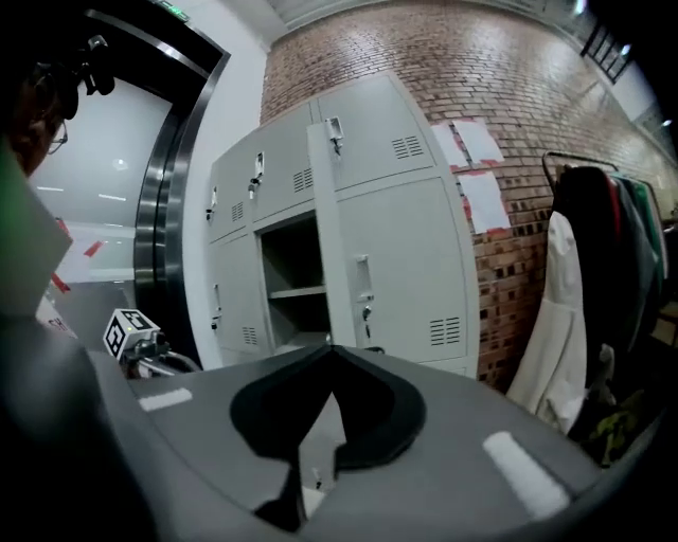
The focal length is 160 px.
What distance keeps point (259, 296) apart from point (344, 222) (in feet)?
1.151

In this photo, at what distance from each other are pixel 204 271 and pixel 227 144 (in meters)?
0.786

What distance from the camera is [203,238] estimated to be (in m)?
0.598

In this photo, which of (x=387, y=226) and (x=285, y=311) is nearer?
(x=387, y=226)

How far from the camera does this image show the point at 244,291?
0.502 meters

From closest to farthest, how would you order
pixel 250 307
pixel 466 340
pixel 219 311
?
pixel 466 340 → pixel 250 307 → pixel 219 311

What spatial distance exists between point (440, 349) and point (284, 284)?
0.545 m

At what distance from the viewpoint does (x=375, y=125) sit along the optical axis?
356mm

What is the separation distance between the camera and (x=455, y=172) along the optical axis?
658 mm

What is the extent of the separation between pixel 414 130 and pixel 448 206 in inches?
9.13

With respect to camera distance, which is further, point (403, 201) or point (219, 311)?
point (219, 311)

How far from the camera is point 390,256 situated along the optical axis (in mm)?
353

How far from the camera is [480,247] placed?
653mm

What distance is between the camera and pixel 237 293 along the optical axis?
1.687 ft

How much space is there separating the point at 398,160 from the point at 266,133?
52.0cm

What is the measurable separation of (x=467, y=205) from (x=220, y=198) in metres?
1.163

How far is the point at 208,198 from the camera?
0.599 m

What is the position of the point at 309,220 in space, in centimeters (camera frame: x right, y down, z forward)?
(-8.7, -14.4, 46.6)

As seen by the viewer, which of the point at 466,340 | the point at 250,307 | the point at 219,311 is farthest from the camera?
the point at 219,311

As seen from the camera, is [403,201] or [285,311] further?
[285,311]

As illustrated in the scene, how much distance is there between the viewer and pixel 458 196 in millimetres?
298

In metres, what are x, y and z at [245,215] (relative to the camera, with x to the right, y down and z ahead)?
(-0.330, -0.188, 0.504)

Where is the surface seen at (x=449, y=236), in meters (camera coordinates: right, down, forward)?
(0.244, -0.070, 0.308)
